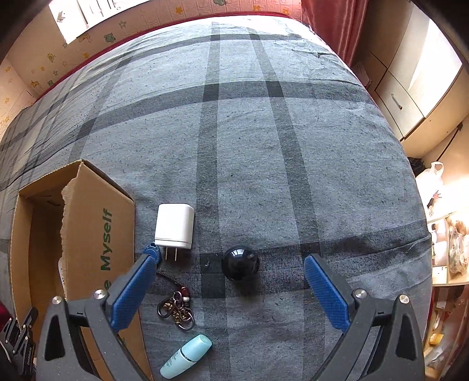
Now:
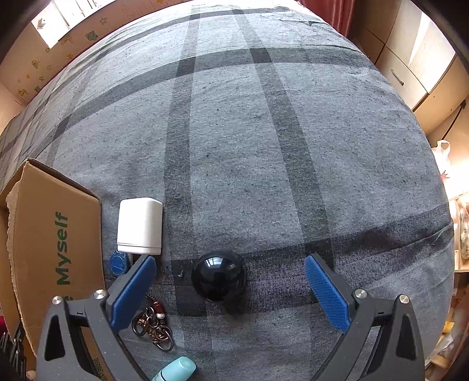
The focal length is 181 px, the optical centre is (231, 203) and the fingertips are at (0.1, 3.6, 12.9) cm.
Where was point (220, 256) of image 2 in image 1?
[242, 248]
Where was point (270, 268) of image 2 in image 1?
[275, 261]
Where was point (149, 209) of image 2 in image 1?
[186, 213]
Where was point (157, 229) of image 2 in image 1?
[190, 229]
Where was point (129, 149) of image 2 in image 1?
[163, 161]
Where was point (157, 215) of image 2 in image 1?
[191, 218]
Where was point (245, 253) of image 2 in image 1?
[257, 249]
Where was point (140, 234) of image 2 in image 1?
[179, 231]
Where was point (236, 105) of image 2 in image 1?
[254, 136]
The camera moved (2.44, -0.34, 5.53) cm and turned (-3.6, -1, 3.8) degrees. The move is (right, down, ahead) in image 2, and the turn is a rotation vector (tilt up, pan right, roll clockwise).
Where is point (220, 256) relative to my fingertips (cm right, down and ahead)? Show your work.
In image 1: (242, 248)
Lens distortion: small
Without the rotation = (242, 248) rotated by (3.6, 1, -3.8) degrees = (248, 235)
Disparity in x = 248 - 220 = 28 px
Pixels from centre = 248 - 231 = 17 px
Depth = (focal length × move right - pixels from centre × move ahead) / disparity = (181 × 2.44 - 17 × 5.53) / 28 = (441.64 - 94.01) / 28 = 347.63 / 28 = 12.4 cm
Right of the camera = (x - centre x) × depth / focal length = (220 - 231) × 12.4 / 181 = -0.8 cm
Down from the camera = (y - centre y) × depth / focal length = (256 - 203) × 12.4 / 181 = 3.6 cm
From the fingertips = (right, down, depth) - fingertips = (-0.8, 3.6, 12.4) - (0.1, 3.6, 12.9) = (-0.9, 0.0, -0.5) cm
If I closed now, would that point be between the fingertips? yes
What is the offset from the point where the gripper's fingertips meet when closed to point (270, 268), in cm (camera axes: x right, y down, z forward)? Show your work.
In image 1: (275, 261)
Lens distortion: small
Without the rotation = (275, 261) rotated by (3.6, 1, -3.8) degrees = (281, 246)
Disparity in y = 246 - 268 = -22 px
Pixels from centre = 246 - 203 = 43 px
Depth = (focal length × move down - pixels from centre × move ahead) / disparity = (181 × (-0.34) - 43 × 5.53) / (-22) = (-61.54 - 237.79) / (-22) = -299.33 / (-22) = 13.6 cm
Right of the camera ≈ 3.1 cm
Down from the camera ≈ 5.2 cm
From the fingertips = (right, down, depth) - fingertips = (3.1, 5.2, 13.6) - (0.1, 3.6, 12.9) = (3.0, 1.6, 0.7) cm
If I closed now, would that point be between the fingertips? maybe
